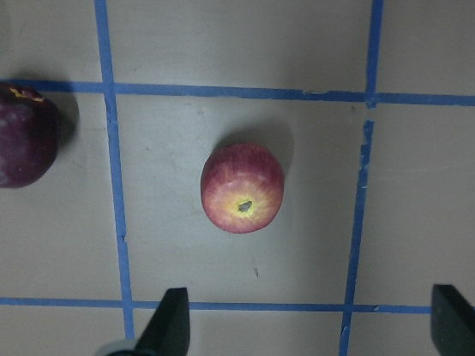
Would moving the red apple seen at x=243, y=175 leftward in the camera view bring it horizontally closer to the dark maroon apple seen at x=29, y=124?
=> yes
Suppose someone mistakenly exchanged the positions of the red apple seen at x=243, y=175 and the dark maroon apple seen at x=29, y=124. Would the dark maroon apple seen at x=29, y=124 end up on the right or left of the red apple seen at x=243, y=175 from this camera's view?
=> right
